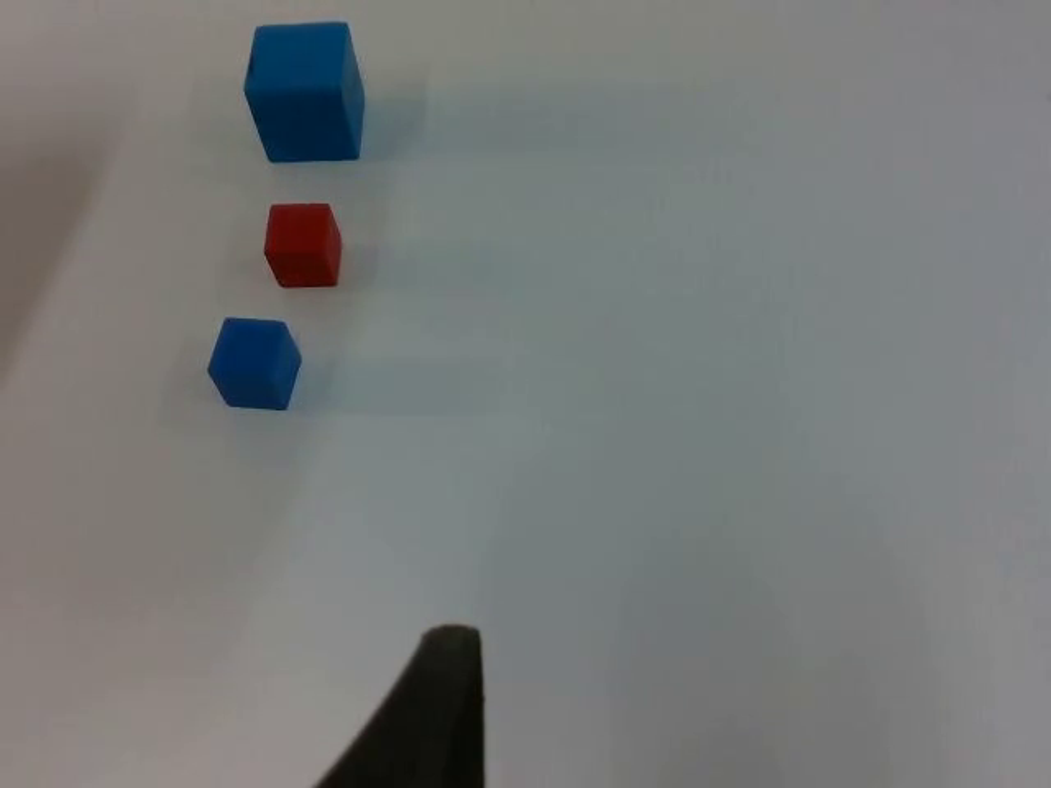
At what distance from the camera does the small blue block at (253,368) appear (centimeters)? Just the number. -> 44.0
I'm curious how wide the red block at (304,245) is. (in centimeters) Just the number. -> 3.6
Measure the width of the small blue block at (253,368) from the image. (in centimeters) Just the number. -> 4.2
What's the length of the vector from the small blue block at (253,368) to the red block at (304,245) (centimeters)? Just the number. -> 7.3
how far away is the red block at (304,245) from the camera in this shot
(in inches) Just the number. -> 18.8
